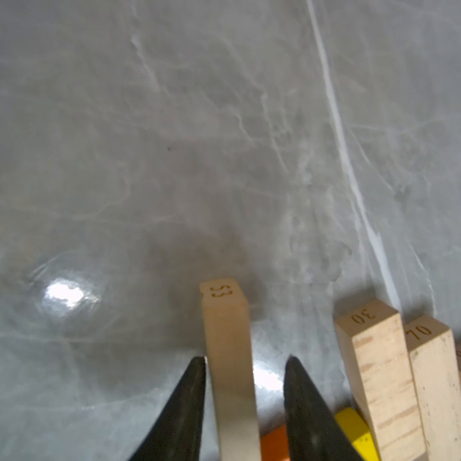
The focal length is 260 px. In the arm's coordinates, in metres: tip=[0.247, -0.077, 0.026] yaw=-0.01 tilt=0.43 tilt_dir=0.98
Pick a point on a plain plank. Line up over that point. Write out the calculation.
Plain plank: pixel (225, 327)
Where the gripper would land: (243, 373)
Offset right in the image: about -0.008 m
Offset up in the image: about 0.020 m
Image right, in the arm's axes = (cos(yaw), sin(yaw)) = (cos(-0.01), sin(-0.01)) = (1.000, -0.010)
Image up, in the arm's axes = (-sin(yaw), cos(yaw)) = (0.010, 1.000)
Move = offset right * image right + offset up * image up = -0.008 * (1.000, -0.010) + 0.020 * (0.010, 1.000) = (-0.008, 0.020) m
Target = tip + move = (0.247, -0.077) + (-0.008, 0.020) = (0.239, -0.057) m
Distance to move = sqrt((-0.008)^2 + 0.020^2) = 0.022 m
Already lined up (within 0.02 m)? 0.022 >= 0.02, so no
